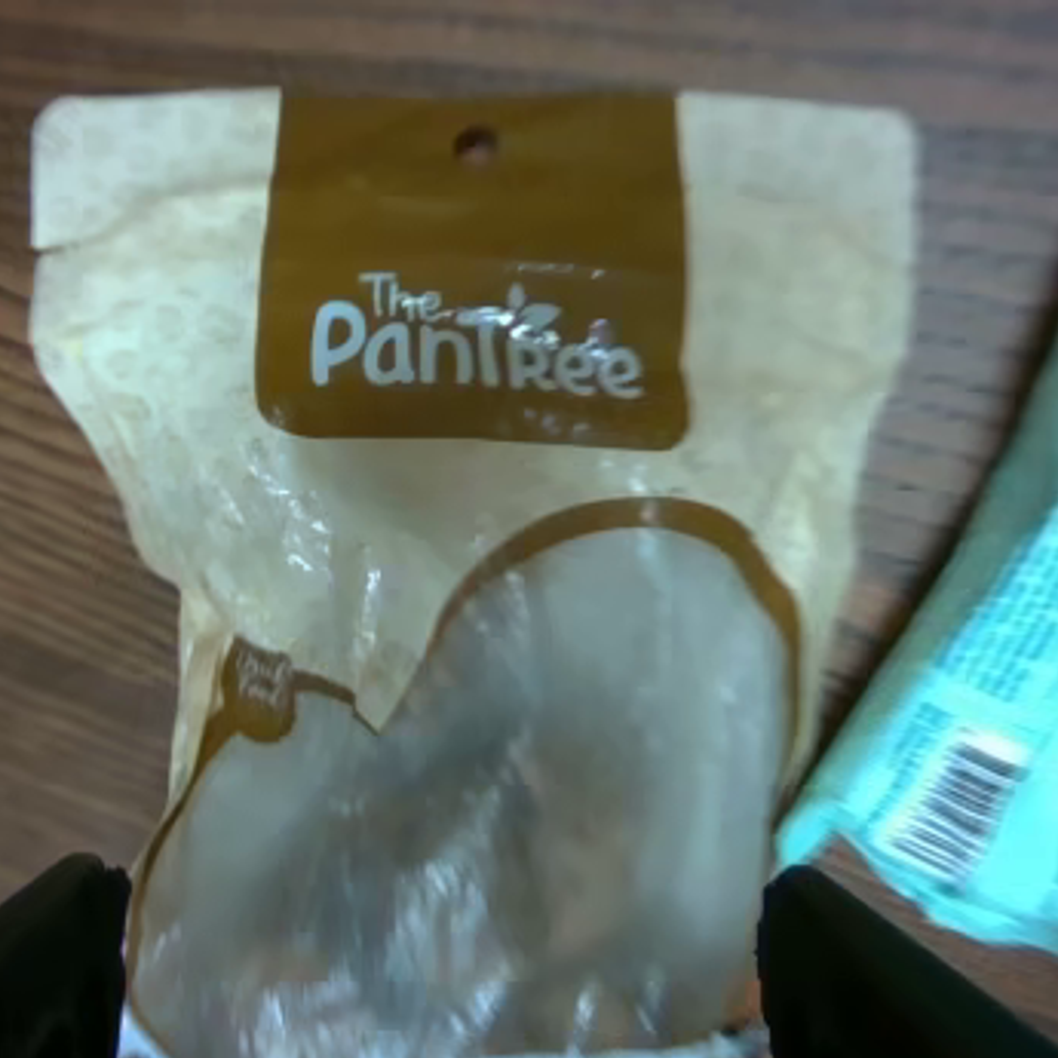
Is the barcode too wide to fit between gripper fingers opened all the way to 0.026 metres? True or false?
false
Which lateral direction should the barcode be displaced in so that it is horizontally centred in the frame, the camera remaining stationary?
left
